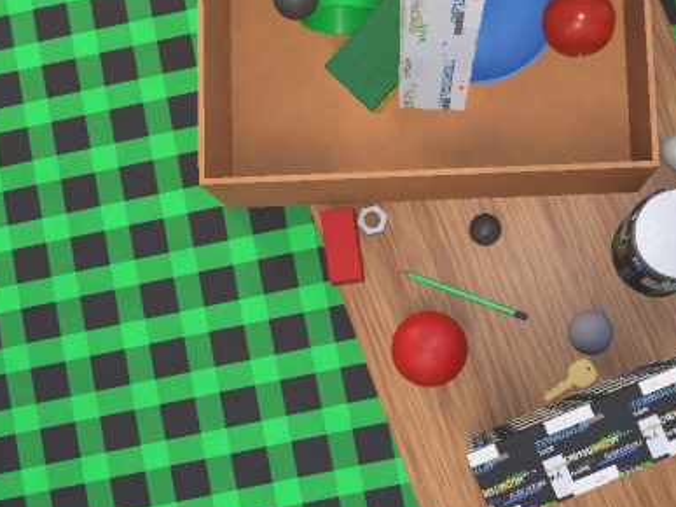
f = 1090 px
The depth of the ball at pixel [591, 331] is 0.99 meters.
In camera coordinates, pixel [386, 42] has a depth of 0.98 meters.
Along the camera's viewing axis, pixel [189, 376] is 1.07 meters out.
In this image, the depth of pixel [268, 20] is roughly 1.11 meters.
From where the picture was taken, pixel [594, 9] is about 0.93 meters away.
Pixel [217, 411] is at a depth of 1.06 meters.
